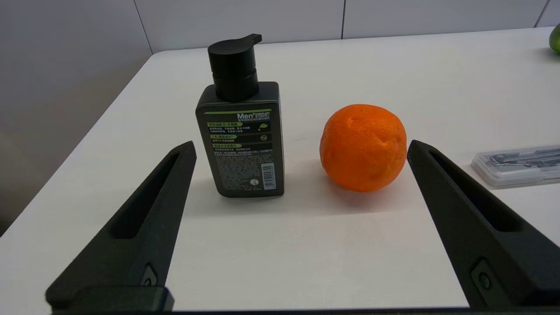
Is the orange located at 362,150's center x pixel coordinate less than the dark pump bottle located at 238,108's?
no

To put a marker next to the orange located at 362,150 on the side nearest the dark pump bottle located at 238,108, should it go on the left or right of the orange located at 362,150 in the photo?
left

